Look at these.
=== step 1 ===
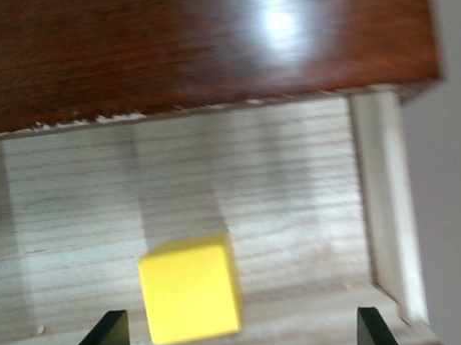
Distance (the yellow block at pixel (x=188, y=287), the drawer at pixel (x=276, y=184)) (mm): 90
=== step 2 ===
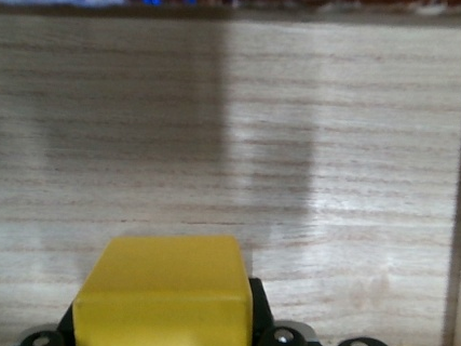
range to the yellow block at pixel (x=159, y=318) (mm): 116
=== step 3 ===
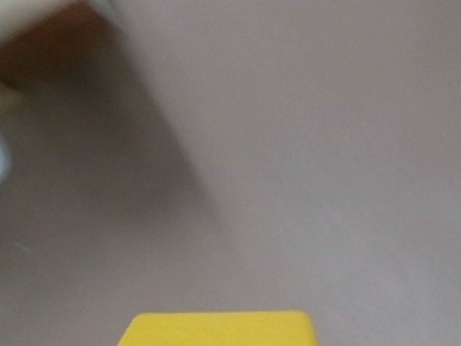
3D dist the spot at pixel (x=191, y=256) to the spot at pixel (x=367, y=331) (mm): 144
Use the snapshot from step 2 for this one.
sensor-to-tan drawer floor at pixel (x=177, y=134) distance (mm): 156
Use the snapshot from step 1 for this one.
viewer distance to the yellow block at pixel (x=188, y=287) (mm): 213
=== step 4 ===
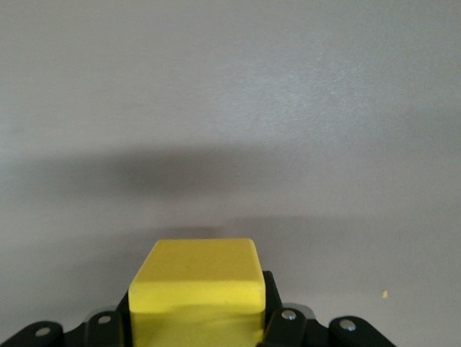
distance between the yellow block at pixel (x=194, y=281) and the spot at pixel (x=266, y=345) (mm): 36
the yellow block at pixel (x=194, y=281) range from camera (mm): 118
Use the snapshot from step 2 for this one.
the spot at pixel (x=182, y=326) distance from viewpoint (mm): 117
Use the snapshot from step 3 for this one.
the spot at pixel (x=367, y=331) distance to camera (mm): 427
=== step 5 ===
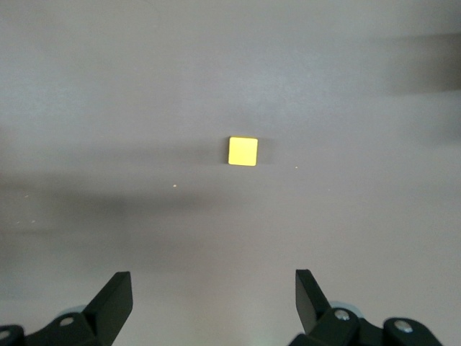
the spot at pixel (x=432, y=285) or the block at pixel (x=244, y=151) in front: block at pixel (x=244, y=151)
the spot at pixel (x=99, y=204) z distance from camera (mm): 576
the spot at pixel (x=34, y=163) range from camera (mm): 562
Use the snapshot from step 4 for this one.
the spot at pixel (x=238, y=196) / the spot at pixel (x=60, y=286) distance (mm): 131
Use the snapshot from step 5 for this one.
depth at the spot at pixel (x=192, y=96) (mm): 530
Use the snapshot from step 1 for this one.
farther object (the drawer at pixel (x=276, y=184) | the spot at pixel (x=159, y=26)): drawer at pixel (x=276, y=184)
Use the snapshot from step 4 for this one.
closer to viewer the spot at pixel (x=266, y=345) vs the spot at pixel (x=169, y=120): spot at pixel (x=266, y=345)
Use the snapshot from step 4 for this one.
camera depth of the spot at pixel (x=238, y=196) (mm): 199
